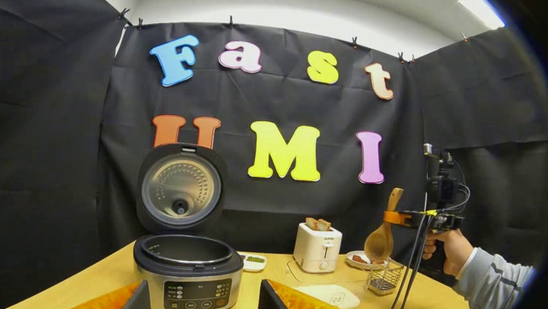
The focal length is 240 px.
how far is it the rice cooker at column 188, row 275 to the spot at column 55, row 67
Answer: It's about 96.2cm.
Distance of the rice cooker at column 188, row 275 from the lens?
Answer: Looks like 33.5cm.
Guess how far the spot at column 109, row 191 is from the lens.
Answer: 87.9cm.
So how far away from us is the spot at column 234, row 71 in this picture?
Answer: 109.7cm, roughly.
Tell me the distance between the spot at column 234, row 71 and the spot at column 177, row 161.
Answer: Just about 74.5cm.
The spot at column 55, row 67 and the spot at column 120, row 101: which one is nearer to the camera?
Answer: I'd say the spot at column 55, row 67.
Say the depth of the spot at column 177, row 161.
Answer: Roughly 53.3cm.
